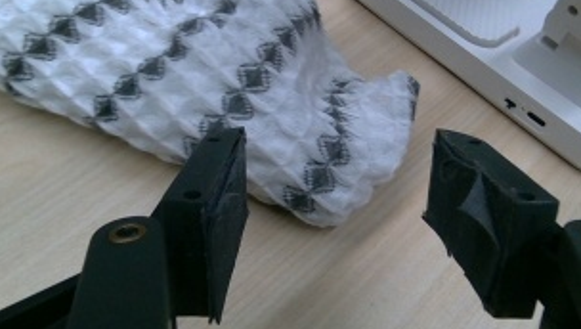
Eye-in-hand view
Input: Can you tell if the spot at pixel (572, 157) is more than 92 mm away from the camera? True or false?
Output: True.
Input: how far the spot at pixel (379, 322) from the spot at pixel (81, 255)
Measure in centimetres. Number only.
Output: 9.9
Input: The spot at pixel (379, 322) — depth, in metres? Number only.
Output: 0.135
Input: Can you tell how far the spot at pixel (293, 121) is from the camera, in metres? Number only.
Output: 0.134
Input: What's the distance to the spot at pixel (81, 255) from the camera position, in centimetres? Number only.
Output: 13.8
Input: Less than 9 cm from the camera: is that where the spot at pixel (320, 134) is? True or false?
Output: False.
